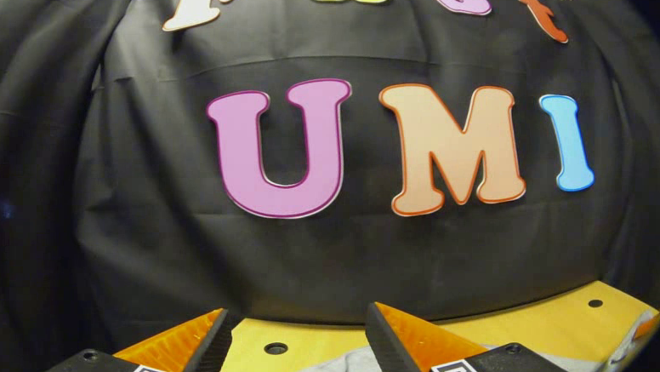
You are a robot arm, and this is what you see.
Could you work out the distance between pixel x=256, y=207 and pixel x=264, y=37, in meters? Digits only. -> 0.45
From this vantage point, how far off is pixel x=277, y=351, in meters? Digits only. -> 0.47
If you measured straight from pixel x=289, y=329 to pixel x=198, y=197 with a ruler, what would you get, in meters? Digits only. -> 0.42
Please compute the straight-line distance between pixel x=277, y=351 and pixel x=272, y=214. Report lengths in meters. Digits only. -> 0.34
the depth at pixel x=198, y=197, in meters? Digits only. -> 0.55
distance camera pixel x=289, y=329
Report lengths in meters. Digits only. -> 0.57
